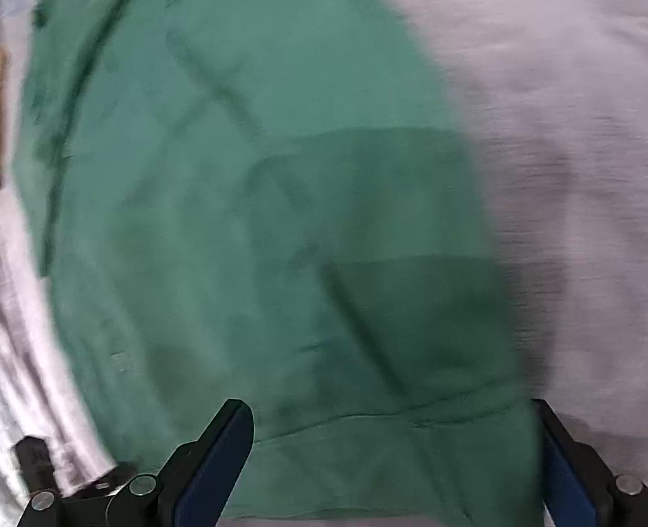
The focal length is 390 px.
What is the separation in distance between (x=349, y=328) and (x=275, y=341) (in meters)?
0.034

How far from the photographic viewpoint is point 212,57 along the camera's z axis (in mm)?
130

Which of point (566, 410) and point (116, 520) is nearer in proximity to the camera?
point (116, 520)

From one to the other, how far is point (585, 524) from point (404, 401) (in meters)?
0.062

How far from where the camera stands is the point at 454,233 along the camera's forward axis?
0.093m

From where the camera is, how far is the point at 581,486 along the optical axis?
59mm

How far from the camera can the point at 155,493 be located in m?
0.071

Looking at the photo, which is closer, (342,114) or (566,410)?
(566,410)

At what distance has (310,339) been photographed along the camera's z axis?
12.3cm

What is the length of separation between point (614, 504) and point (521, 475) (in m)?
0.032

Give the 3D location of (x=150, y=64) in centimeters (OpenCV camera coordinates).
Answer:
(-8.8, -9.8, 15.9)

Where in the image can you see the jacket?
(267, 219)

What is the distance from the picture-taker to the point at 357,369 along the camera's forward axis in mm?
113

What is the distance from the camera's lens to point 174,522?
0.064m

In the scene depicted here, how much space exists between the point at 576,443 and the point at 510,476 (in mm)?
22

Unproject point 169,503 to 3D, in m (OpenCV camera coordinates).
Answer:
(-0.036, 0.050, 0.068)

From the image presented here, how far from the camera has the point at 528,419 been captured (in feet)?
0.269
